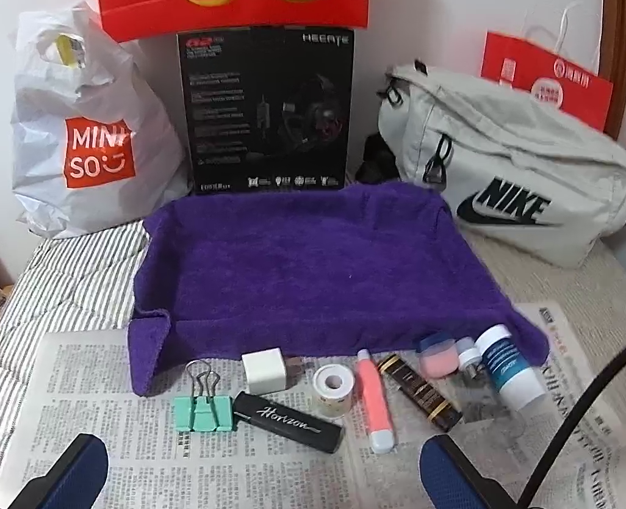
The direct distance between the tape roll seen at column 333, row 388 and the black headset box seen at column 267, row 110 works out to 348 millimetres.
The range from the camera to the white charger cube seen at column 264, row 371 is 257 millimetres.
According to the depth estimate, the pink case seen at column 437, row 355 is 283 millimetres from the camera.
